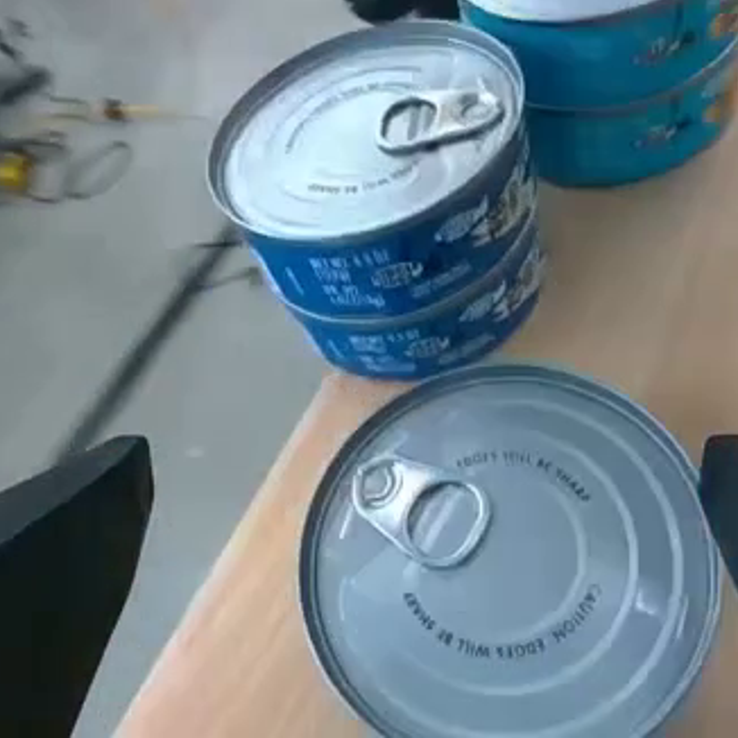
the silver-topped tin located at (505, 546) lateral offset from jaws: Right by 1.8 centimetres.
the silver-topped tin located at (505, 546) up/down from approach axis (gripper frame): Down by 3.5 centimetres.
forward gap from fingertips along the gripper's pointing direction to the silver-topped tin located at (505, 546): 2.8 centimetres.
